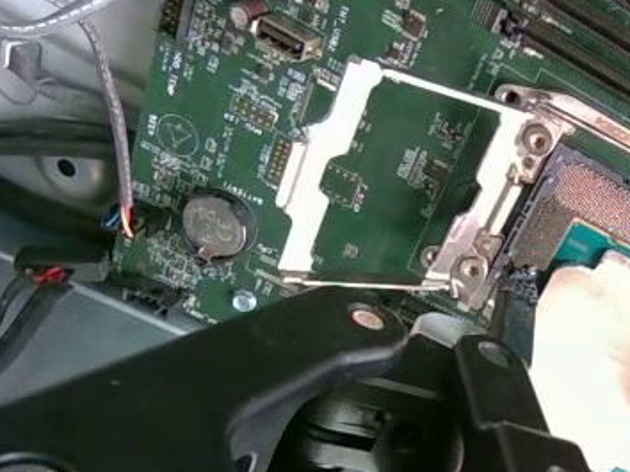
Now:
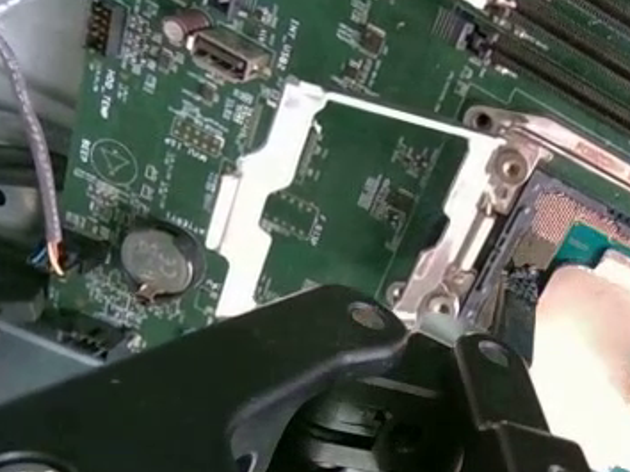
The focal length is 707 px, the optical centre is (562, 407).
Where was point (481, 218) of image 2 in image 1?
[509, 186]
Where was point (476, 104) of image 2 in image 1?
[505, 82]
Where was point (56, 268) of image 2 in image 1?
[127, 230]
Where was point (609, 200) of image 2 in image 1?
[625, 171]
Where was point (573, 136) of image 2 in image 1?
[593, 111]
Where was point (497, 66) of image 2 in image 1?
[525, 48]
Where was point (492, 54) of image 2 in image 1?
[522, 37]
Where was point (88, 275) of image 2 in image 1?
[150, 239]
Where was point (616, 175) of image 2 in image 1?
out of view
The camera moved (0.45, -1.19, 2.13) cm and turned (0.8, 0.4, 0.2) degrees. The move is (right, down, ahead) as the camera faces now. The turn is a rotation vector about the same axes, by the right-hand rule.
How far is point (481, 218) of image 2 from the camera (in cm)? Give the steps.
Same point in image 1: (509, 186)
Lens distortion: small
Corrected for the turn = (509, 186) rotated by (-0.8, -0.4, -0.2) degrees = (504, 197)
Disparity in x = 504 − 481 = 23 px
Pixels from centre = 504 − 562 = -58 px
Depth = (focal length × move right − pixels from centre × move ahead) / disparity = (707 × 0.45 − (-58) × 2.13) / 23 = (318.15 − (-123.54)) / 23 = 441.69 / 23 = 19.2 cm
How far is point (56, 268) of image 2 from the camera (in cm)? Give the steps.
Same point in image 1: (127, 230)
Lens distortion: too large to triangulate
Depth ≈ 18.8 cm
